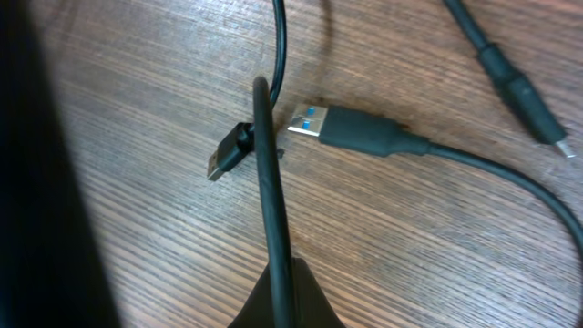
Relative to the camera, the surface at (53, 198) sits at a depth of 19.0 centimetres.
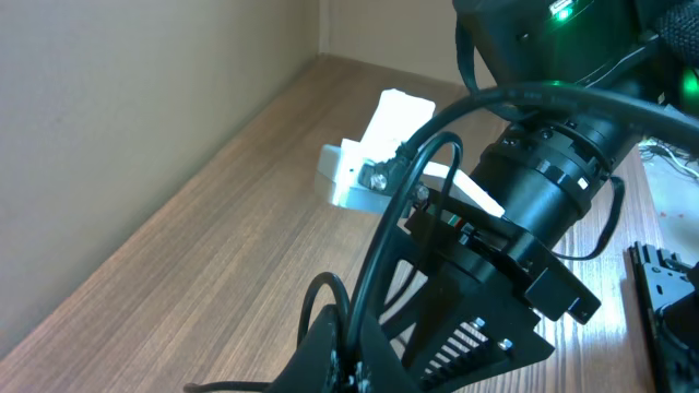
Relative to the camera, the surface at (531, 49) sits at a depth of 14.2 centimetres.
